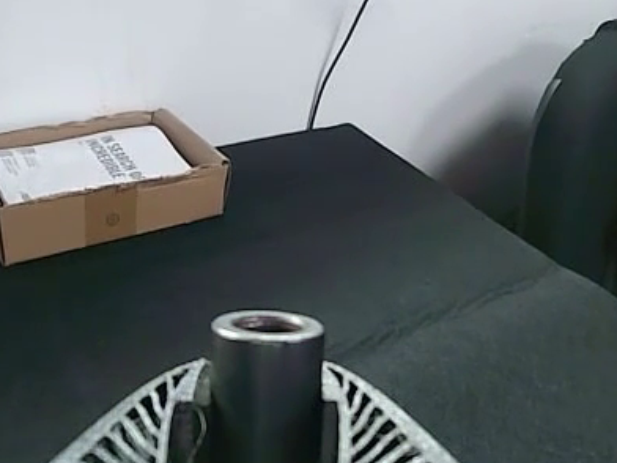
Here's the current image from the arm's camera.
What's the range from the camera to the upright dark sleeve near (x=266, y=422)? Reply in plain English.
Roughly 119mm.
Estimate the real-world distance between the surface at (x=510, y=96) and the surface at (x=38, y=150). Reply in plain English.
About 614mm, straight-line.
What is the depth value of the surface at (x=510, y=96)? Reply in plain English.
The surface at (x=510, y=96) sits about 937mm away.
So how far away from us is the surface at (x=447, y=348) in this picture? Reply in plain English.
Close to 498mm.
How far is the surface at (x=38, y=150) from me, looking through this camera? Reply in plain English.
Roughly 565mm.
